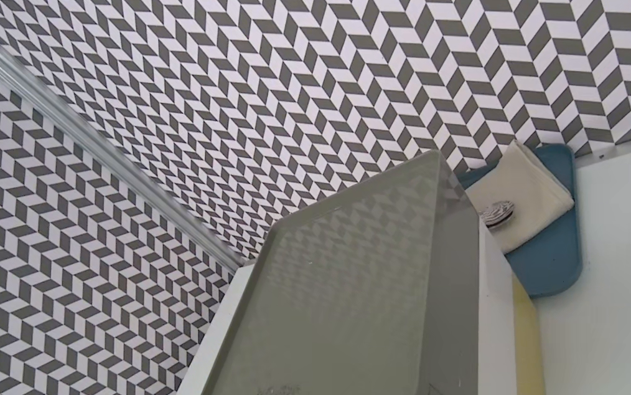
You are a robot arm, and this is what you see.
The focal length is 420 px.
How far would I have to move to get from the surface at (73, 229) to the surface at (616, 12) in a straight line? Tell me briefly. ~0.823 m
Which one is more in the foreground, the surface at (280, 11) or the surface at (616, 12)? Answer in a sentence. It looks like the surface at (616, 12) is nearer.
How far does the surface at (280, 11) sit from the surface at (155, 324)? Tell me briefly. Around 0.588 m, point to point.
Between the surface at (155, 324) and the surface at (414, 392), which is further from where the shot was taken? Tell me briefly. Looks like the surface at (155, 324).
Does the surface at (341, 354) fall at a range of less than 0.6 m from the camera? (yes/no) yes
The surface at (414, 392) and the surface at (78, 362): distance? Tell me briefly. approx 0.692 m
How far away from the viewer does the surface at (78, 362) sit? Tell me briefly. Roughly 0.694 m.
